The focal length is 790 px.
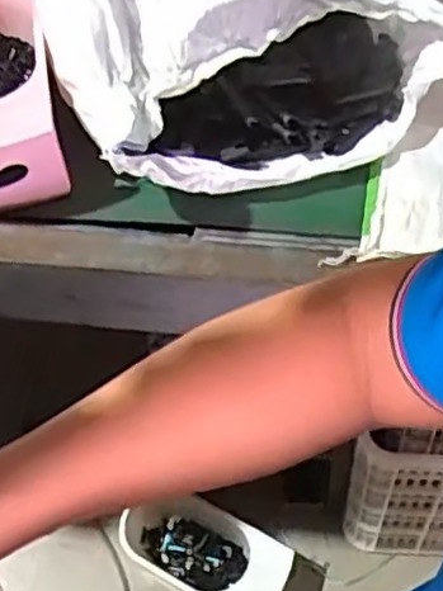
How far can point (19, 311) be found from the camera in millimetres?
848

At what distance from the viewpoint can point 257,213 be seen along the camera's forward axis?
2.634ft

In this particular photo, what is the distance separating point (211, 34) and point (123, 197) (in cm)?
19.1

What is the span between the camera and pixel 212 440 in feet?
1.233

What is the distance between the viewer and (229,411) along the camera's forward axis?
37.2cm

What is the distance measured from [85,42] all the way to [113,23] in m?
0.034

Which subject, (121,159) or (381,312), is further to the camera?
(121,159)

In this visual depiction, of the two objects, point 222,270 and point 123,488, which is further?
point 222,270

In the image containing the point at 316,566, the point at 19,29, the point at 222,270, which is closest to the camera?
the point at 222,270

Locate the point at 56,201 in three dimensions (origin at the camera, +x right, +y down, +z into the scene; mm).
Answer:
(-175, -101, 859)

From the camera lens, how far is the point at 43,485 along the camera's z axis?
1.168 feet

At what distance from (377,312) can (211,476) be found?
0.114 m

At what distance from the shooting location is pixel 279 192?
2.680ft

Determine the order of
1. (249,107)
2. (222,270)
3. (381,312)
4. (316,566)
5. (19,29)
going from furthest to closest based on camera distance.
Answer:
1. (316,566)
2. (19,29)
3. (249,107)
4. (222,270)
5. (381,312)

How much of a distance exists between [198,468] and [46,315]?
1.640 feet

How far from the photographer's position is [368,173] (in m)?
0.819

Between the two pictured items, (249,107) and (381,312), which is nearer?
(381,312)

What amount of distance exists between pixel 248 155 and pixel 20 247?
25.5 cm

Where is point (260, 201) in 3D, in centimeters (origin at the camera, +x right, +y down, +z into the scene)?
(4.1, -9.7, 81.2)

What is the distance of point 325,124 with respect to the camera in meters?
0.847

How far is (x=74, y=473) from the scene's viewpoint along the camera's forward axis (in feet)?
1.178

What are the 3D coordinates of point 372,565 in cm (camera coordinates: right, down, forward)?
(27.2, 48.5, 139.0)

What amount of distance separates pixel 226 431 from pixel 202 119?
54.4 centimetres
